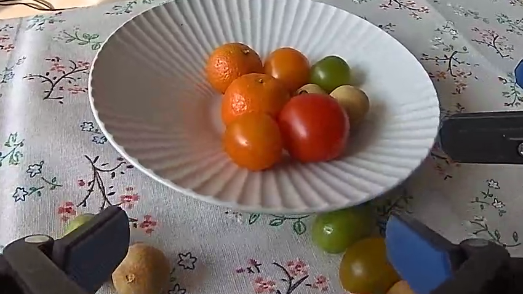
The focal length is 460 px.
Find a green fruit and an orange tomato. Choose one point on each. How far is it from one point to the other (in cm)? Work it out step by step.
Green fruit: at (334, 229), depth ≈ 21.6 cm
Orange tomato: at (252, 137), depth ≈ 22.4 cm
Difference across the image ≈ 6.0 cm
Depth difference = 22.4 − 21.6 = 0.8 cm
Straight-line distance = √(difference across the image² + depth difference²) = √(6.0² + 0.8²) = 6.1 cm
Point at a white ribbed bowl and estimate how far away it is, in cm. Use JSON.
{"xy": [153, 101], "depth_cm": 26.6}
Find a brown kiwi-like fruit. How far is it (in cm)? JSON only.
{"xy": [139, 279], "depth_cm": 18.5}
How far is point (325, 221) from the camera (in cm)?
22.0
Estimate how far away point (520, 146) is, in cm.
13.1
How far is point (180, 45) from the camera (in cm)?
31.0
